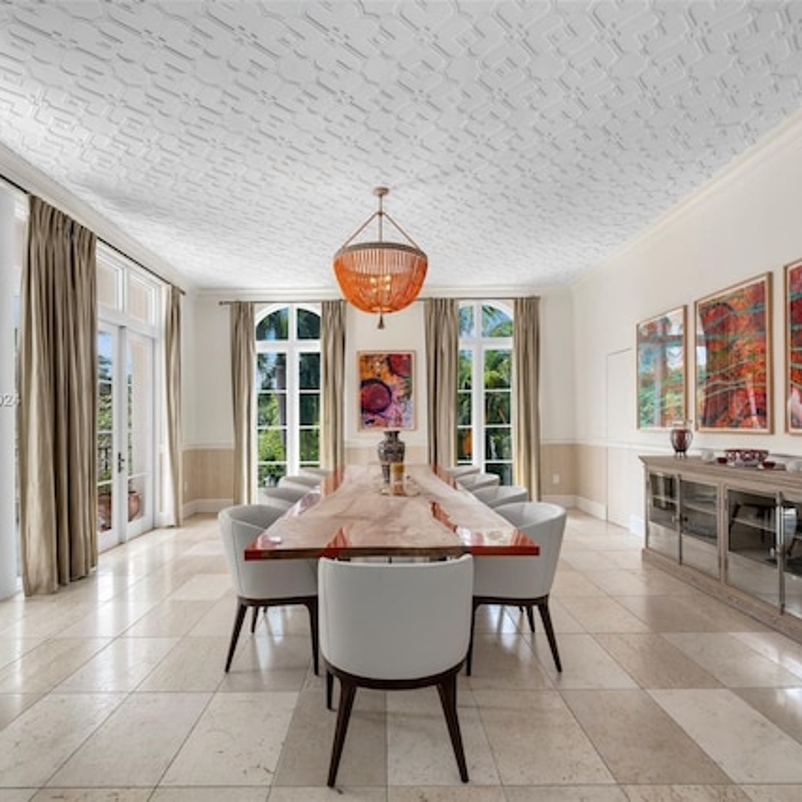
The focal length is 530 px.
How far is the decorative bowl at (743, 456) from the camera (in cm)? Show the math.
Opposite edges: (724, 455), (766, 457)
Physical size ≈ 28.6 cm
Size in the image = √((766 - 724)² + (457 - 455)²) = 42 px
Distance = focal length × physical size / size in the image = 530 × 28.6 / 42 = 360.9 cm
